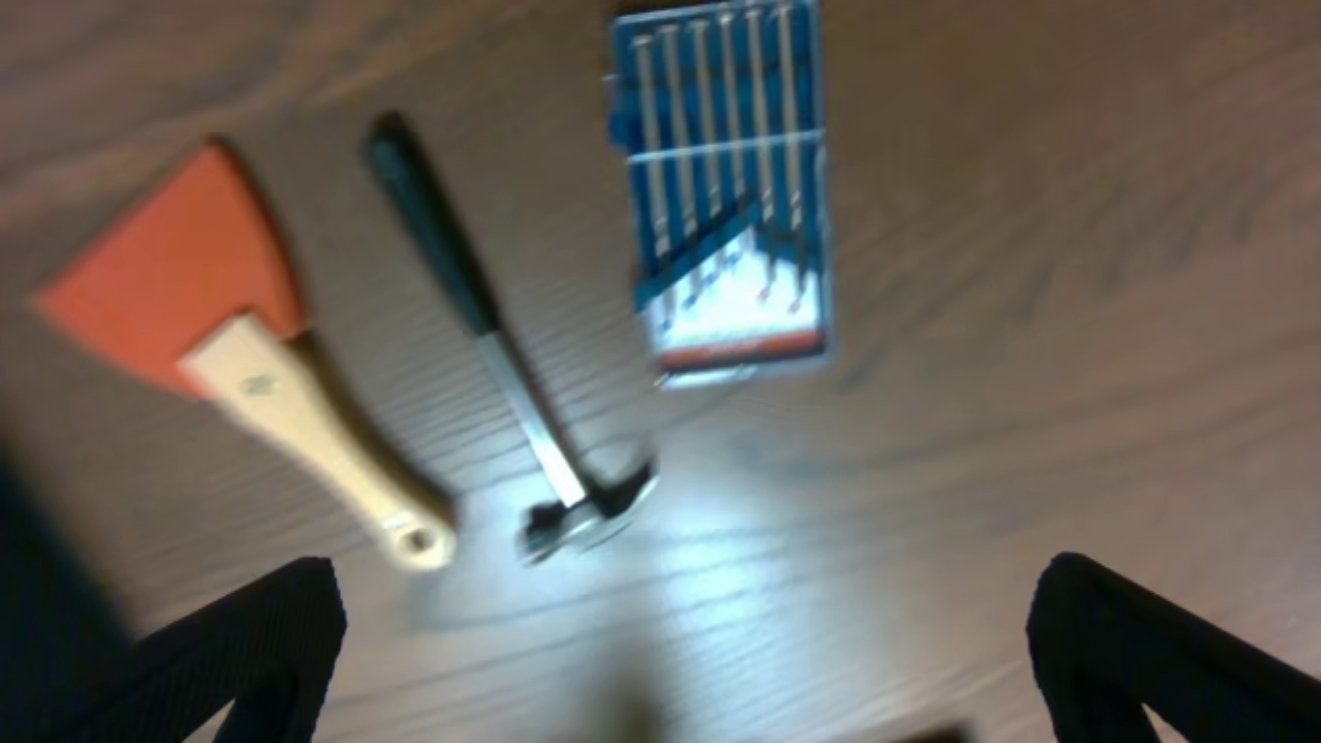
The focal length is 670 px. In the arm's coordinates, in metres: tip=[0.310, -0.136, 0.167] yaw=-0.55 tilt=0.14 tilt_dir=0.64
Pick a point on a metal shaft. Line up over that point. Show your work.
Metal shaft: at (533, 413)
Going straight down, the gripper lands at: (632, 323)
Gap right in the picture ≈ -0.041 m
Gap up in the picture ≈ -0.038 m
Picture right, in the arm's axes = (cos(yaw), sin(yaw)) = (cos(-0.55), sin(-0.55)) = (0.853, -0.523)
Picture up, in the arm's axes = (-sin(yaw), cos(yaw)) = (0.523, 0.853)
Move = gap right × picture right + gap up × picture up = -0.041 × (0.853, -0.523) + (-0.038) × (0.523, 0.853) = (-0.055, -0.011) m
New position = tip + move = (0.310, -0.136) + (-0.055, -0.011) = (0.255, -0.147) m
Distance to move = √((-0.055)² + (-0.011)²) = 0.056 m
Lined up before moving (within 0.02 m)? 0.056 ≥ 0.02, so no
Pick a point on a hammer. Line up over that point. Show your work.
Hammer: at (574, 519)
Going straight down, the gripper lands at: (632, 323)
Gap right in the picture ≈ -0.026 m
Gap up in the picture ≈ -0.088 m
Picture right, in the arm's axes = (cos(yaw), sin(yaw)) = (cos(-0.55), sin(-0.55)) = (0.853, -0.523)
Picture up, in the arm's axes = (-sin(yaw), cos(yaw)) = (0.523, 0.853)
Move = gap right × picture right + gap up × picture up = -0.026 × (0.853, -0.523) + (-0.088) × (0.523, 0.853) = (-0.068, -0.061) m
New position = tip + move = (0.310, -0.136) + (-0.068, -0.061) = (0.242, -0.197) m
Distance to move = √((-0.068)² + (-0.061)²) = 0.091 m
Lined up before moving (within 0.02 m)? 0.091 ≥ 0.02, so no
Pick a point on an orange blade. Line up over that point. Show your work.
Orange blade: at (186, 267)
Going straight down, the gripper lands at: (632, 323)
Gap right in the picture ≈ -0.168 m
Gap up in the picture ≈ 0.025 m
Picture right, in the arm's axes = (cos(yaw), sin(yaw)) = (cos(-0.55), sin(-0.55)) = (0.853, -0.523)
Picture up, in the arm's axes = (-sin(yaw), cos(yaw)) = (0.523, 0.853)
Move = gap right × picture right + gap up × picture up = -0.168 × (0.853, -0.523) + 0.025 × (0.523, 0.853) = (-0.130, 0.109) m
New position = tip + move = (0.310, -0.136) + (-0.130, 0.109) = (0.180, -0.027) m
Distance to move = √((-0.130)² + 0.109²) = 0.170 m
Lined up before moving (within 0.02 m)? 0.170 ≥ 0.02, so no
